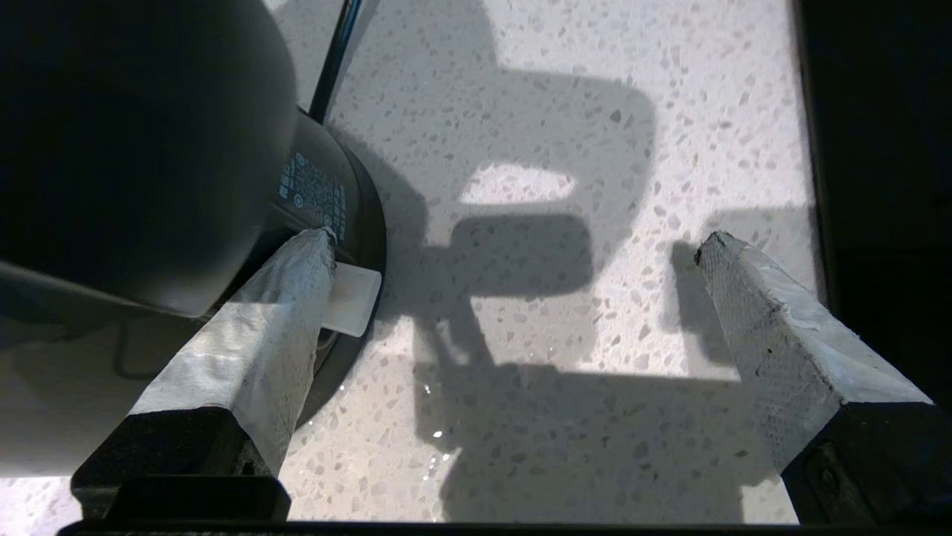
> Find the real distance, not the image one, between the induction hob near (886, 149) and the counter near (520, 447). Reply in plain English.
It's about 133 mm.
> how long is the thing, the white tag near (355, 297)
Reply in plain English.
Approximately 17 mm.
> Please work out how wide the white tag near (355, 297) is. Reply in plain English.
That'd be about 11 mm.
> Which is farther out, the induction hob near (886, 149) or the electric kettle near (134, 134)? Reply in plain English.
The more distant is the induction hob.
